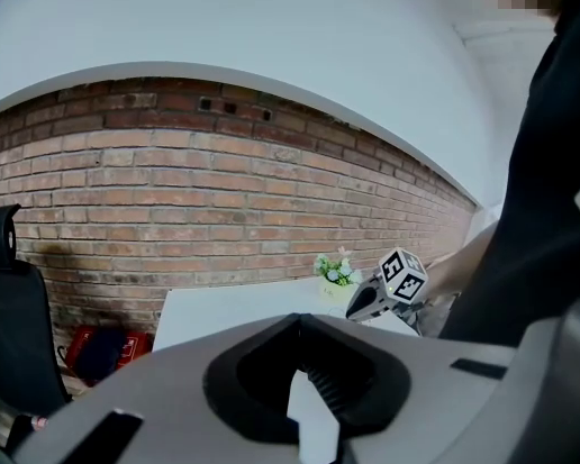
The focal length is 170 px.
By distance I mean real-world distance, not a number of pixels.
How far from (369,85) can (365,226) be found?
628 mm

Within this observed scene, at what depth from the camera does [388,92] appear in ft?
1.560

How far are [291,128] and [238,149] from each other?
0.201 meters

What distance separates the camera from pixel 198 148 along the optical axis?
460mm

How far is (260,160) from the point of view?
1.786ft

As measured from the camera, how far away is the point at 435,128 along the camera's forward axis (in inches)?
25.31

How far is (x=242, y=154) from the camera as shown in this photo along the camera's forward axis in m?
0.517

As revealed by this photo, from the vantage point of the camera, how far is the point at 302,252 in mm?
729

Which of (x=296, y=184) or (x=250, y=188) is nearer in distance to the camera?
(x=250, y=188)

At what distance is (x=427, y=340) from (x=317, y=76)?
1.935ft

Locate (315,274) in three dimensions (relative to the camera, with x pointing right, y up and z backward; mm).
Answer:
(122, -207, -800)

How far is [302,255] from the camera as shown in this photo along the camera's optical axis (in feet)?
2.407

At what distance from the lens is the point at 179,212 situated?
0.495 metres

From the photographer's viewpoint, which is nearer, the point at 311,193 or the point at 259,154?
the point at 259,154

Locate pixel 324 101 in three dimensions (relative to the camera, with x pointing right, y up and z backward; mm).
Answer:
(102, 398, -437)

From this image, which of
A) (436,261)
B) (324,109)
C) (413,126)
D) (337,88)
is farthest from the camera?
(436,261)

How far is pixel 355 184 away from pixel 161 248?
0.819 m

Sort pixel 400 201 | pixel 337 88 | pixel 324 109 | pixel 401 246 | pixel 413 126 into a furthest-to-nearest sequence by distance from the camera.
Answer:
pixel 401 246 → pixel 400 201 → pixel 413 126 → pixel 324 109 → pixel 337 88

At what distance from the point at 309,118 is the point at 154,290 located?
86.5cm

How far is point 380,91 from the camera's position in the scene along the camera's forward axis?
1.520 ft

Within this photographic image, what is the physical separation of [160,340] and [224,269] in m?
0.325

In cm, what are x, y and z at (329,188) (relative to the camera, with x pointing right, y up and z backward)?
(16.5, 18.3, -68.1)

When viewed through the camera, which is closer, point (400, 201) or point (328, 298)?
point (328, 298)
